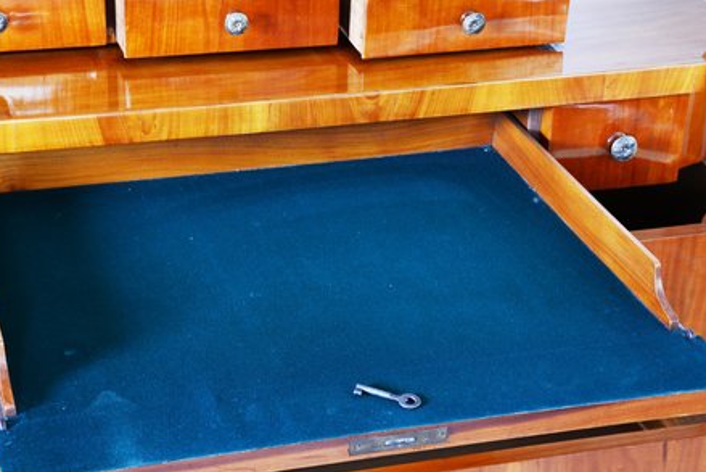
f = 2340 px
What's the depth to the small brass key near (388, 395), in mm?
Depth: 1794 millimetres.

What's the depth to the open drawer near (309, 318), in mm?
Depth: 1903 millimetres.

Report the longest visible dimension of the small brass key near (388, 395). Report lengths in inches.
I'd say 2.0 inches.

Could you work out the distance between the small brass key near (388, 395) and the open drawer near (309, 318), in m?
That's roughly 0.136 metres.

